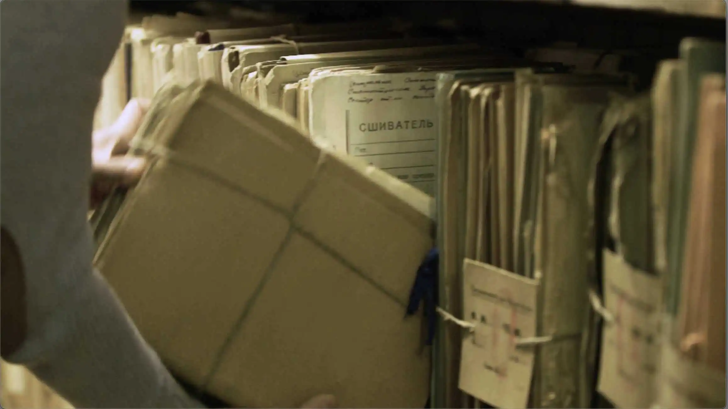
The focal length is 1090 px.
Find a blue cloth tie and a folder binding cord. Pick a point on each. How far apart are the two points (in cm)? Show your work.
Blue cloth tie: pixel (426, 292), depth ≈ 109.7 cm
Folder binding cord: pixel (517, 340), depth ≈ 99.3 cm
Difference across the image ≈ 8.6 cm
Depth difference = 109.7 − 99.3 = 10.4 cm
Total distance = √(difference across the image² + depth difference²) = √(8.6² + 10.4²) = 13.5 cm
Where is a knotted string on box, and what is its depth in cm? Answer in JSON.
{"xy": [281, 247], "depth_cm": 104.8}
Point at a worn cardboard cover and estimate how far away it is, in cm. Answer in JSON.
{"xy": [271, 260], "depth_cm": 104.7}
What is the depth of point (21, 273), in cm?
87.8
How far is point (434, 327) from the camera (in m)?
1.105
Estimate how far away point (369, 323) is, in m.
1.087
